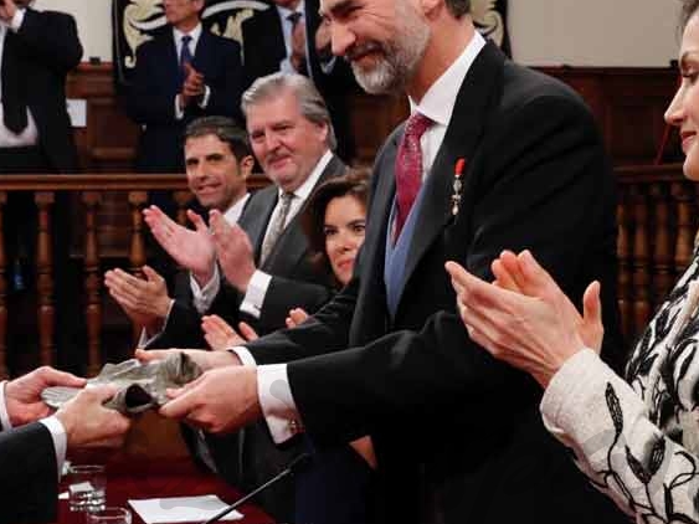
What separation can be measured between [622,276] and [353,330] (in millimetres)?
3946

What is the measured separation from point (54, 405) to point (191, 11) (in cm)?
433

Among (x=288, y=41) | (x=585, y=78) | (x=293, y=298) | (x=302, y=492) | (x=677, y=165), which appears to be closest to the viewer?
(x=302, y=492)

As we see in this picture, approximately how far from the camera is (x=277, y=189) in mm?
4471

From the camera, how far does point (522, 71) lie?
2.44 m

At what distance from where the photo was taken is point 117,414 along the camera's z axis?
209cm

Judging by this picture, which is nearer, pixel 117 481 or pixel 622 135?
pixel 117 481

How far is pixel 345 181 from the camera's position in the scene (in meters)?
3.59

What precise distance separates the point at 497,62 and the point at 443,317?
0.50m

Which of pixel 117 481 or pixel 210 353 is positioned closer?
pixel 210 353

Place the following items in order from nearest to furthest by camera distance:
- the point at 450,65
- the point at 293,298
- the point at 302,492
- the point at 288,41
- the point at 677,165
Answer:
the point at 450,65 → the point at 302,492 → the point at 293,298 → the point at 677,165 → the point at 288,41

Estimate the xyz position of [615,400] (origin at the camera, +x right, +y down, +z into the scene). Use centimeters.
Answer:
(31, 16, 167)

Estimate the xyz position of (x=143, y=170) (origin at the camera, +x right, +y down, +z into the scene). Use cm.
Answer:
(-91, -40, 631)

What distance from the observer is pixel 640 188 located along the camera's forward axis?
6.02m

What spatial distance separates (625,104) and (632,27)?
540 millimetres

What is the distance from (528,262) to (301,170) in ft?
8.67

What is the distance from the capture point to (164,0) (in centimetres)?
654

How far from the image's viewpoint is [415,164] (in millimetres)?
2510

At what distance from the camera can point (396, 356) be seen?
7.31ft

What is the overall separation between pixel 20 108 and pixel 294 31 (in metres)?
1.43

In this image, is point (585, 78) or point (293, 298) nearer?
point (293, 298)

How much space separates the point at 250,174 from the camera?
549 centimetres

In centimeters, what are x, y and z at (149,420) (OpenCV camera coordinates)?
(-48, 38, 345)
